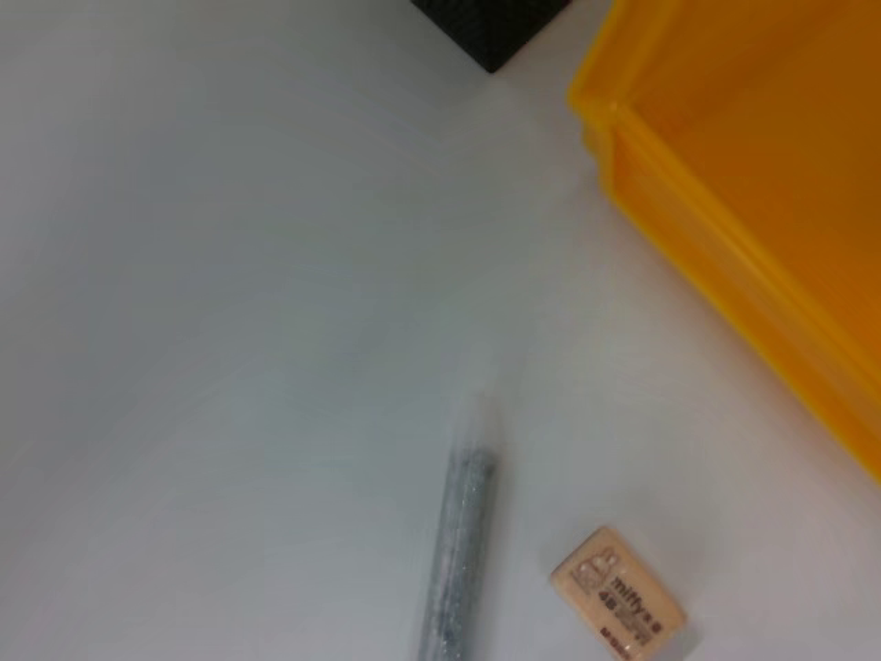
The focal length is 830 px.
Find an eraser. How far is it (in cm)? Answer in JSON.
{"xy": [620, 594], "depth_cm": 22.5}
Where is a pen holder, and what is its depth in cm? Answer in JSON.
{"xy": [496, 29], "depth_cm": 24.9}
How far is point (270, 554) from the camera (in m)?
0.250
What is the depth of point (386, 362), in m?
0.257
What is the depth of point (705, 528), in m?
0.235
